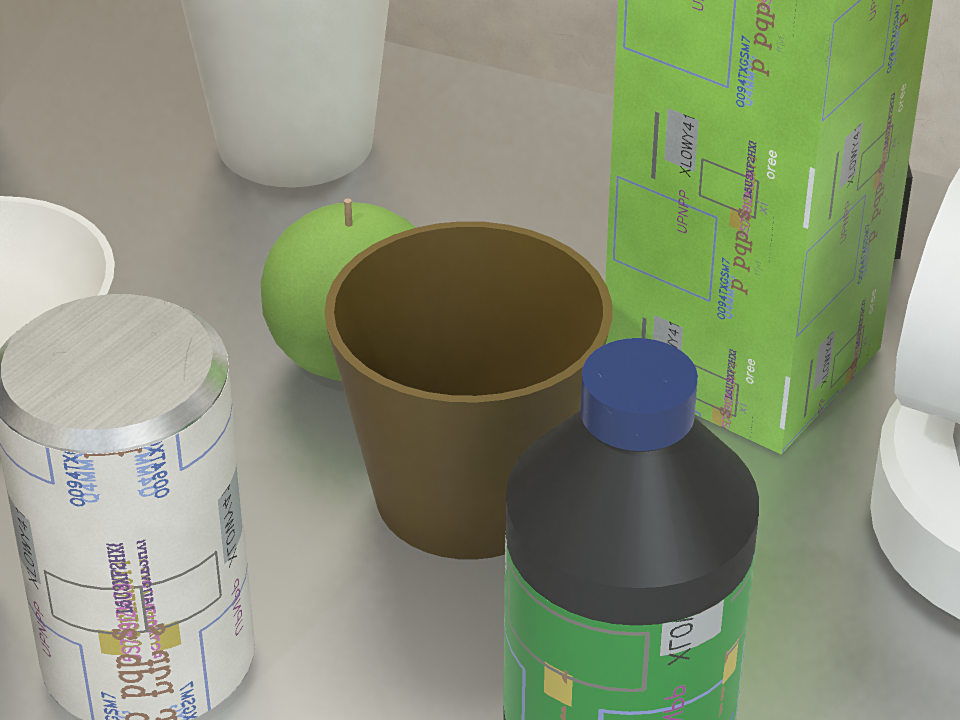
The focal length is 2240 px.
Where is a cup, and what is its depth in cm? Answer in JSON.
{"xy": [460, 342], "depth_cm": 75.6}
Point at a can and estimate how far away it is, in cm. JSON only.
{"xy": [127, 507], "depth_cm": 61.0}
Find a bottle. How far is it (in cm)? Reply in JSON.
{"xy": [628, 552], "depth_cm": 58.2}
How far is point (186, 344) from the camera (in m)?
0.623
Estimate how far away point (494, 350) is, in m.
0.756
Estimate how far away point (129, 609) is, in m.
0.635
